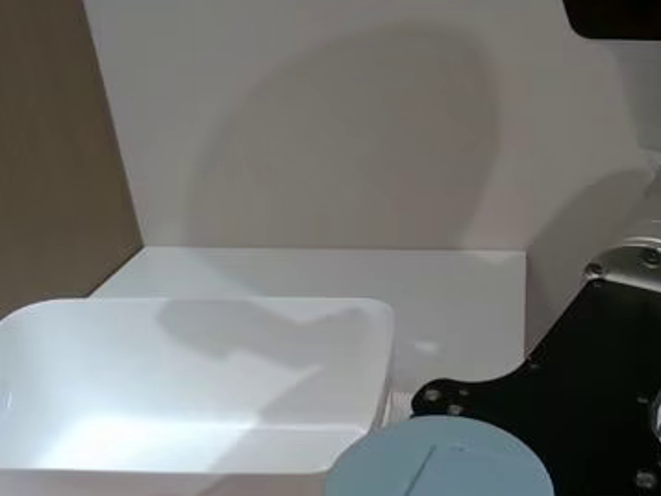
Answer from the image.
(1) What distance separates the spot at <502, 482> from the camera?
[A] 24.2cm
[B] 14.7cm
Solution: B
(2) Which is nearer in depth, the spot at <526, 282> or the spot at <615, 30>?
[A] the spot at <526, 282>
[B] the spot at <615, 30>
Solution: B
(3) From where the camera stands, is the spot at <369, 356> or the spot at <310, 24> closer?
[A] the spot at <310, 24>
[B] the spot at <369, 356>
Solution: B
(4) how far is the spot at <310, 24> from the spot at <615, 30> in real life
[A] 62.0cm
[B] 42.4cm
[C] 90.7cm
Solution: A
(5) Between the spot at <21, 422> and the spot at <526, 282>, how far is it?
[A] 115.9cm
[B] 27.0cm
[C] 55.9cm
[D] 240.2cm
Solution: C
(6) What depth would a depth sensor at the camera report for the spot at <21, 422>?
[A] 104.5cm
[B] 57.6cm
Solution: B
